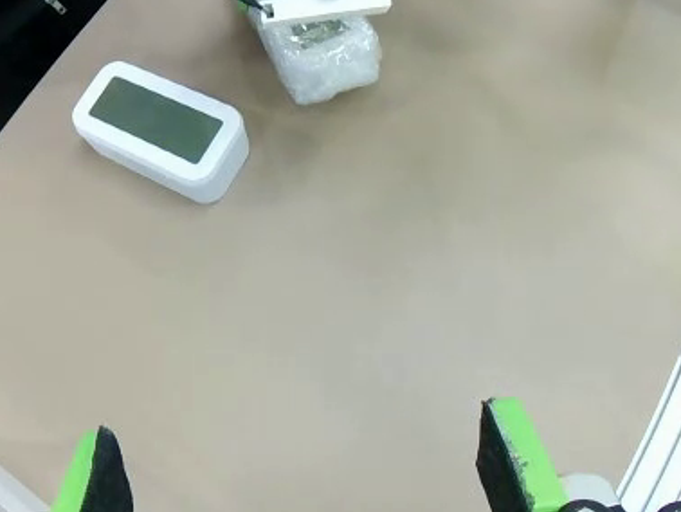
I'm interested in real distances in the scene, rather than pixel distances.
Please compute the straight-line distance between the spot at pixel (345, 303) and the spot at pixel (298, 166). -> About 4.6 in.
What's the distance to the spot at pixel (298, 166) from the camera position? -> About 20.3 in.
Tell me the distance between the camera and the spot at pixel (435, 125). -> About 20.6 in.
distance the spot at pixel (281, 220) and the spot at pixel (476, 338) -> About 6.8 in.
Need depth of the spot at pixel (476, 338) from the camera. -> About 18.6 in.
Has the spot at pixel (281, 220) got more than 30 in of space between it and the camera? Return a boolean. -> False
